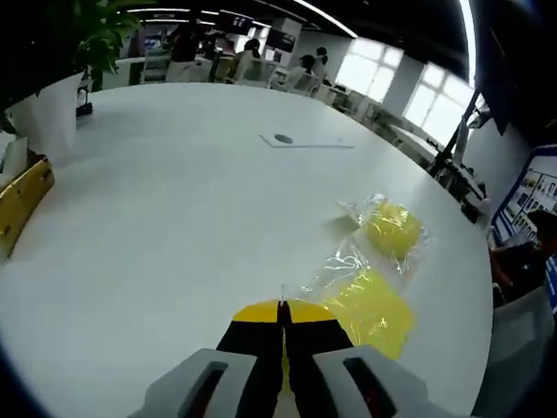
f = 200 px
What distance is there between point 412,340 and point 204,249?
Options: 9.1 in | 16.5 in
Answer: 9.1 in
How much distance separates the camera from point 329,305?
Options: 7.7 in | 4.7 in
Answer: 4.7 in
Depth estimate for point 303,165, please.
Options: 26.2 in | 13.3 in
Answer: 13.3 in
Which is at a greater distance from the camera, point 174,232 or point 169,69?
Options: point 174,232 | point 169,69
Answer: point 169,69
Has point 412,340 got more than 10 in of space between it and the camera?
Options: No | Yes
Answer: No
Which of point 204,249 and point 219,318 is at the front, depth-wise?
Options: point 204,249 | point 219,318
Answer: point 219,318
